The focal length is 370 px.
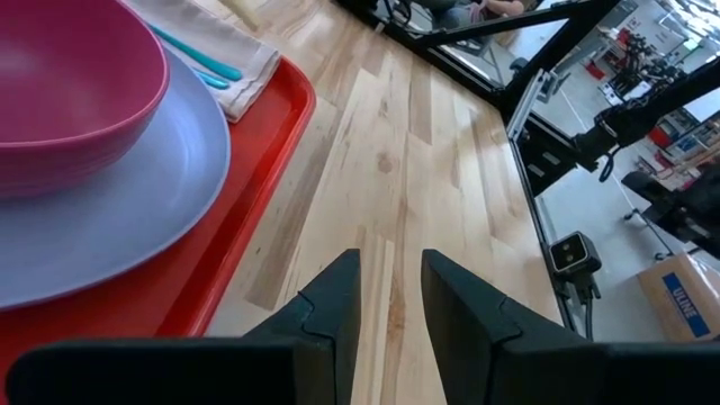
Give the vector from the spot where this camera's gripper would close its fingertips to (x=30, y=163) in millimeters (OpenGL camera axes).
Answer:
(-147, 36, -39)

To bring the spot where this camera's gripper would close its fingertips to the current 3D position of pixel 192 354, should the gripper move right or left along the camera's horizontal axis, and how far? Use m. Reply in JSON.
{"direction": "left", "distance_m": 0.027}

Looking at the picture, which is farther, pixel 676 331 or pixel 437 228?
pixel 676 331

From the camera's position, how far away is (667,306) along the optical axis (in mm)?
2678

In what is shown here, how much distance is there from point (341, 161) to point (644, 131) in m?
0.694

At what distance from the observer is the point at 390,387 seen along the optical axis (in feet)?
0.833

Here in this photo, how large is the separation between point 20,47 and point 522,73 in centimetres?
75.6

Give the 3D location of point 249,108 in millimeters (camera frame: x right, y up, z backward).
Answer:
(-112, 96, -359)

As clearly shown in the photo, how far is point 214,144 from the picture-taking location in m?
0.267

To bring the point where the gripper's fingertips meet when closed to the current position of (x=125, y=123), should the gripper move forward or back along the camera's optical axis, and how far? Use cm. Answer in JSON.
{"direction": "forward", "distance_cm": 5.7}

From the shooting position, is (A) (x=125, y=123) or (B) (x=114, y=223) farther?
(B) (x=114, y=223)

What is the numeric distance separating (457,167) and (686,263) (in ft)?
10.469

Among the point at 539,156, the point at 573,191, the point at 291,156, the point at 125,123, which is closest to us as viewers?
the point at 125,123

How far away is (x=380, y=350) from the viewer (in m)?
0.268

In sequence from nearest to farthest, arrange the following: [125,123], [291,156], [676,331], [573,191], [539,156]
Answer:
[125,123]
[291,156]
[539,156]
[676,331]
[573,191]

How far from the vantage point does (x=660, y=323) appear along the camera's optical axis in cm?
263.5

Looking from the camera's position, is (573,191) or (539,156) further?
(573,191)

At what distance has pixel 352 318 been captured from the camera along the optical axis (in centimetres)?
8.6

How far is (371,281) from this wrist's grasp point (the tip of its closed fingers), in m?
0.200

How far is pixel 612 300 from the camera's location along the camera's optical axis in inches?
97.73

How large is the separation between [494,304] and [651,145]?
19.364 ft

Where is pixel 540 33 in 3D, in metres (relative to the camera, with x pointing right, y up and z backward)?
(0.349, 0.338, -0.709)

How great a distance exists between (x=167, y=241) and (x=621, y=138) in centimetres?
87.8

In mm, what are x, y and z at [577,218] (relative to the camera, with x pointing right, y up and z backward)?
(1799, -110, -3026)

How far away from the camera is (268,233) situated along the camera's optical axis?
281 millimetres

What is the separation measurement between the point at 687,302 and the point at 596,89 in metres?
3.671

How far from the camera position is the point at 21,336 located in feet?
0.560
